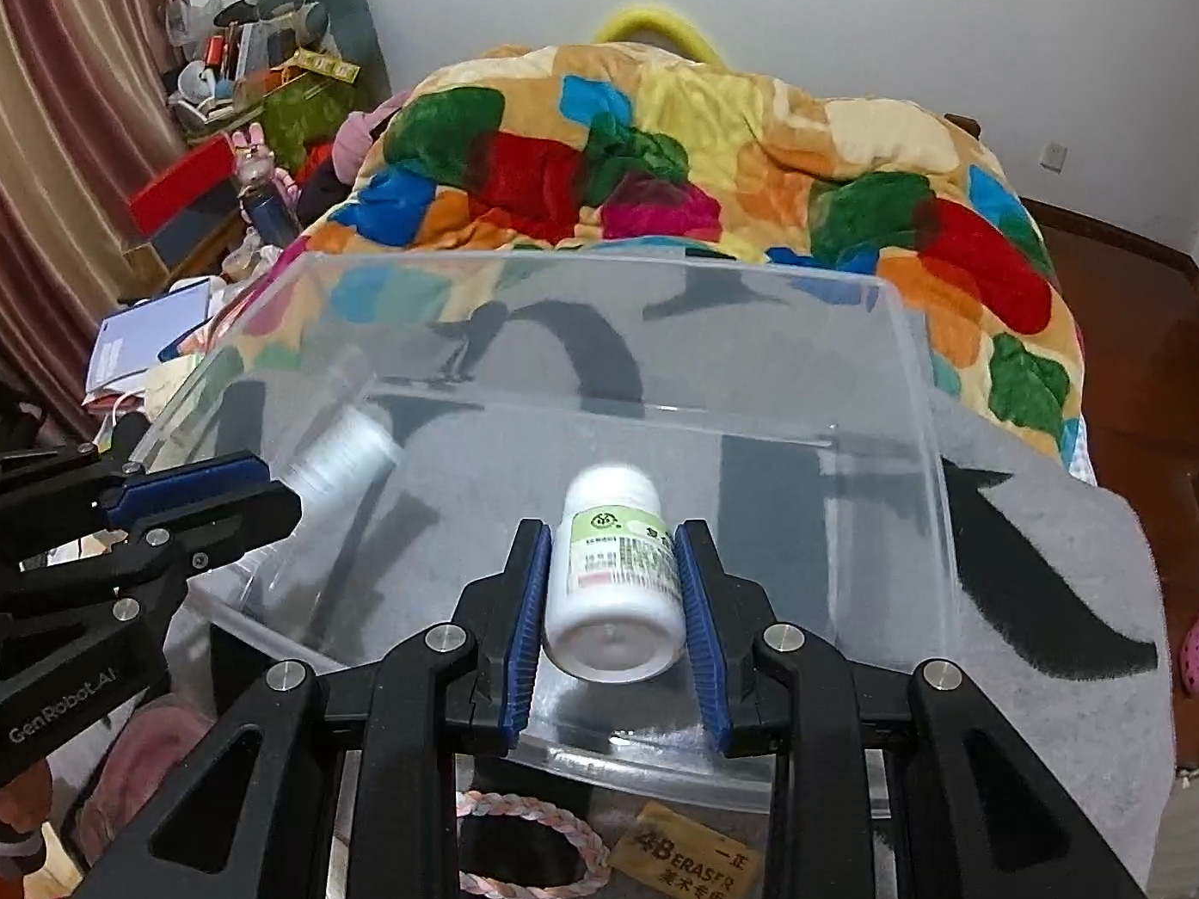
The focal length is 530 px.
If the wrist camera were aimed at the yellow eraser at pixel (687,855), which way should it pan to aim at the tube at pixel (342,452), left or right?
left
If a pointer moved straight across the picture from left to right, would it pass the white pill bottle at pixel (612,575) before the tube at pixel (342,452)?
no
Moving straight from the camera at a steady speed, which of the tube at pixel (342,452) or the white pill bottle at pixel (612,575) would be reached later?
the tube
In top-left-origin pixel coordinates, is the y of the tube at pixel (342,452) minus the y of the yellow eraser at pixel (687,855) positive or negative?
negative
